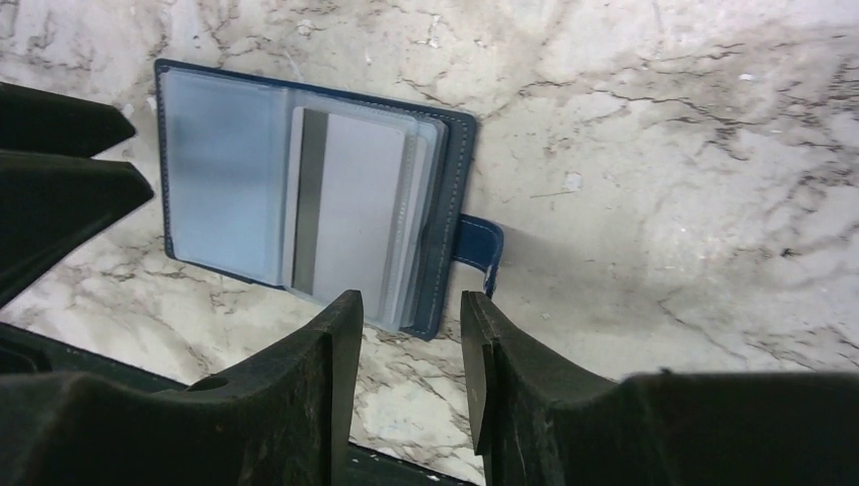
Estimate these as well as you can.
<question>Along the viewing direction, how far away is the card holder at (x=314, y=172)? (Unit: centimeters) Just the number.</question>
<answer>19.1</answer>
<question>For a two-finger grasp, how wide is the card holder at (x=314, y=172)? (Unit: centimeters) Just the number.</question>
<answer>9.6</answer>
